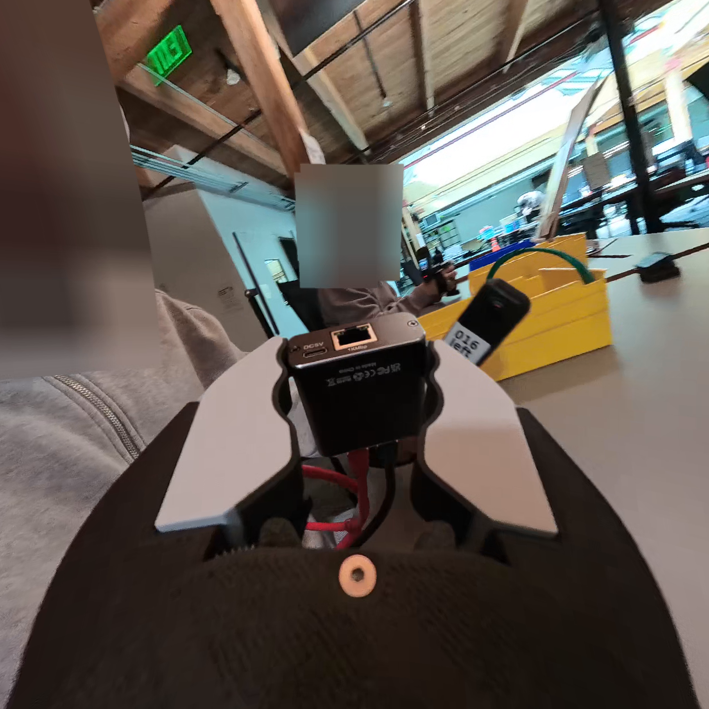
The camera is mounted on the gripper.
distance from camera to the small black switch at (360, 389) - 0.13 m.
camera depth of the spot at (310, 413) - 0.13 m.
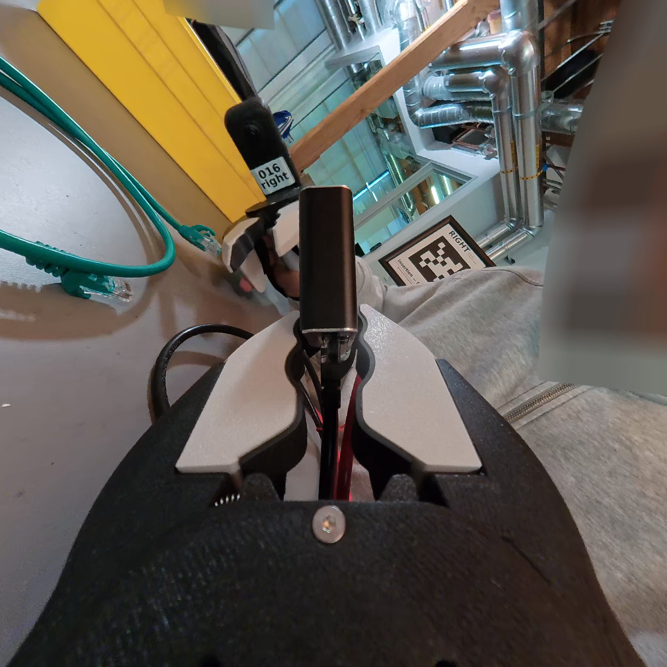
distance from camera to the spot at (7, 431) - 0.08 m.
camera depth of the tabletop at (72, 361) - 0.11 m.
